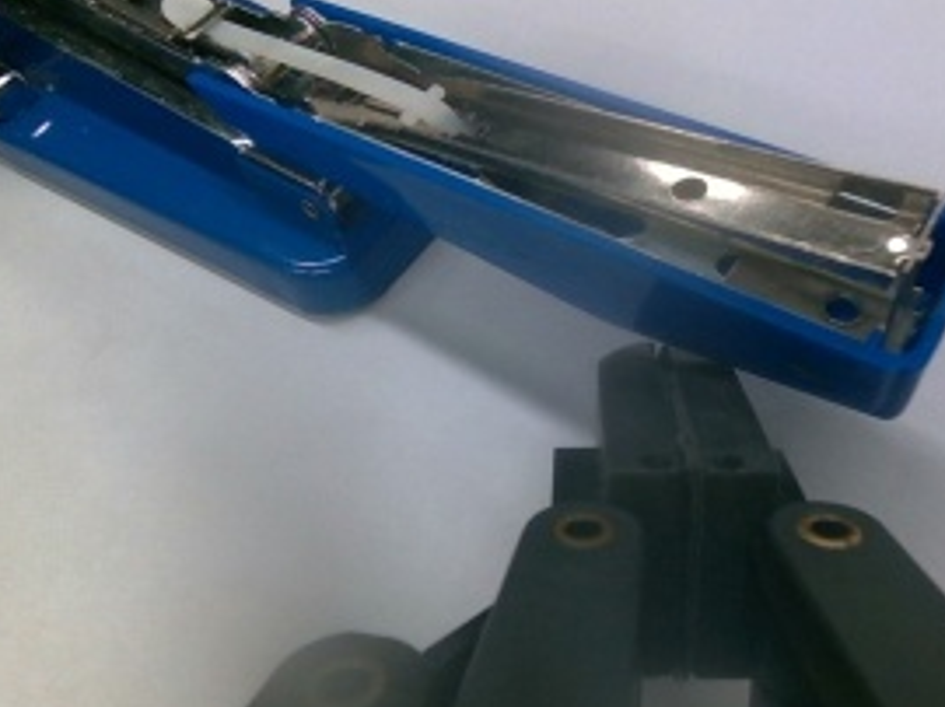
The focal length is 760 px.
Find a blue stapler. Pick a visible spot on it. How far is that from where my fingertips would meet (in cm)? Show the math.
Where the fingertips would meet: pixel (650, 404), depth ~ 11.2 cm
Blue stapler: pixel (299, 141), depth ~ 11.3 cm
Forward = object depth - fingertip depth = 11.3 - 11.2 = 0.1 cm
Right of the fingertips ~ -5.2 cm
Down from the fingertips ~ -3.9 cm
Distance = sqrt(forward**2 + right**2 + down**2) = sqrt(0.1**2 + (-5.2)**2 + (-3.9)**2) = 6.5 cm
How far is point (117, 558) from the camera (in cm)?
11.0
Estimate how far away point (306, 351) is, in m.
0.13
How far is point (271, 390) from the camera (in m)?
0.12
